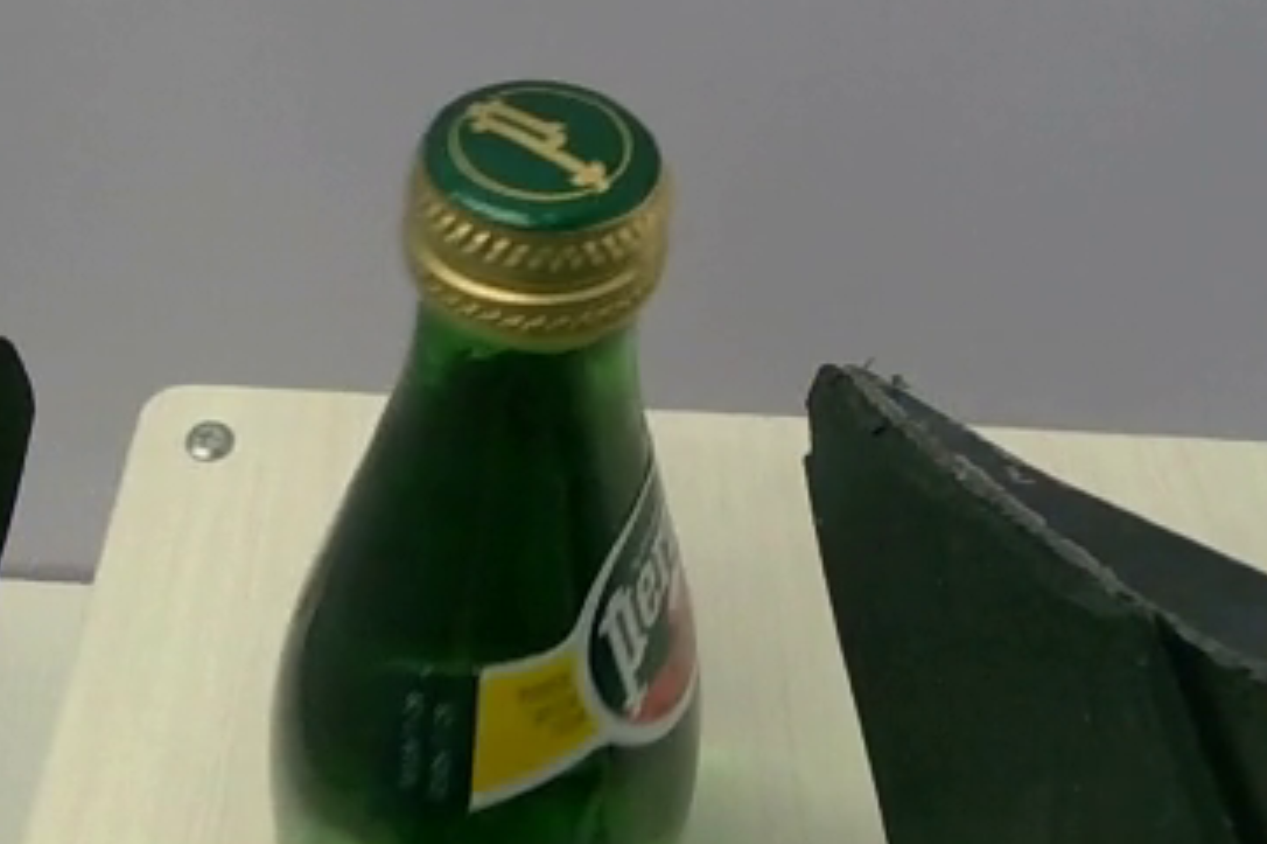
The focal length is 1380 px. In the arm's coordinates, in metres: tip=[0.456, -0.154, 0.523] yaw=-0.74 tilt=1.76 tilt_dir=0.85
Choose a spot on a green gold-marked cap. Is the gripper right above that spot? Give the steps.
Green gold-marked cap: pixel (537, 183)
Where the gripper would land: (413, 388)
Offset right in the picture: about 0.011 m
Offset up in the picture: about 0.006 m
Picture right, in the arm's axes = (cos(yaw), sin(yaw)) = (cos(-0.74), sin(-0.74)) = (0.738, -0.674)
Picture up, in the arm's axes = (-sin(yaw), cos(yaw)) = (0.674, 0.738)
Move = offset right * picture right + offset up * picture up = 0.011 * (0.738, -0.674) + 0.006 * (0.674, 0.738) = (0.012, -0.003) m
New position = tip + move = (0.456, -0.154) + (0.012, -0.003) = (0.468, -0.157) m
Length of the move = sqrt(0.012^2 + (-0.003)^2) = 0.012 m
Lined up (within 0.02 m)? 0.012 < 0.02, so yes
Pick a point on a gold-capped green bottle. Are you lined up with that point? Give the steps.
Gold-capped green bottle: pixel (484, 733)
Where the gripper would land: (413, 388)
Offset right in the picture: about 0.011 m
Offset up in the picture: about -0.013 m
Picture right, in the arm's axes = (cos(yaw), sin(yaw)) = (cos(-0.74), sin(-0.74)) = (0.738, -0.674)
Picture up, in the arm's axes = (-sin(yaw), cos(yaw)) = (0.674, 0.738)
Move = offset right * picture right + offset up * picture up = 0.011 * (0.738, -0.674) + (-0.013) * (0.674, 0.738) = (-0.001, -0.017) m
New position = tip + move = (0.456, -0.154) + (-0.001, -0.017) = (0.455, -0.171) m
Length of the move = sqrt((-0.001)^2 + (-0.017)^2) = 0.017 m
Lined up (within 0.02 m)? 0.017 < 0.02, so yes
